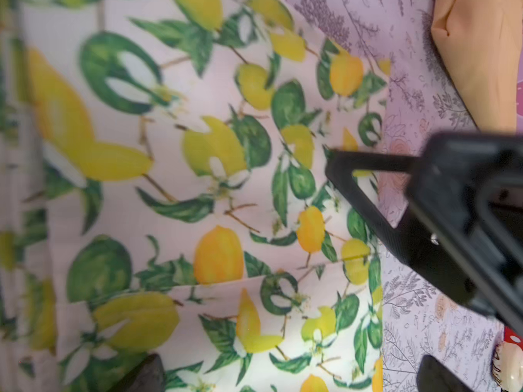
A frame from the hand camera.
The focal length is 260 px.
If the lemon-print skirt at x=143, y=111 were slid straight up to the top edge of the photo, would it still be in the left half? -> Yes.
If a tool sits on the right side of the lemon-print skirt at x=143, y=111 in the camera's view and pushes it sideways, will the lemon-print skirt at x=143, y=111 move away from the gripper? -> Yes.
